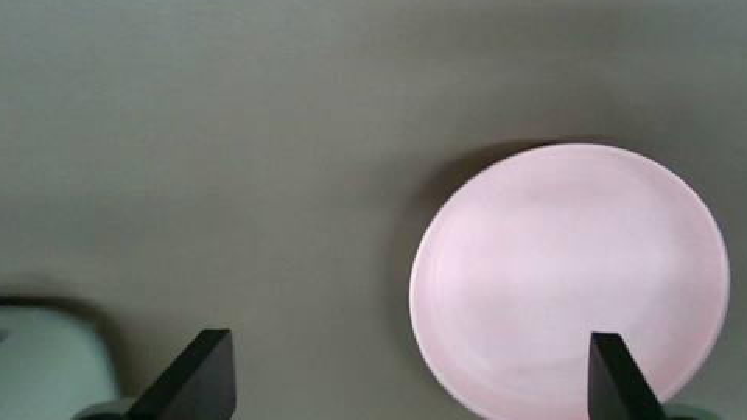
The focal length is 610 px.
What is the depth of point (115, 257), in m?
0.377
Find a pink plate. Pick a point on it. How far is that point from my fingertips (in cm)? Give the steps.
Where the fingertips would meet: pixel (410, 368), depth ≈ 16.4 cm
Pink plate: pixel (570, 241), depth ≈ 39.1 cm
Forward = object depth - fingertip depth = 39.1 - 16.4 = 22.7 cm
Right of the fingertips ≈ 8.9 cm
Down from the fingertips ≈ 0.3 cm
Total distance = √(forward² + right² + down²) = √(22.7² + 8.9² + 0.3²) = 24.4 cm
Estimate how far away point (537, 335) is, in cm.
40.5
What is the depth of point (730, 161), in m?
0.395
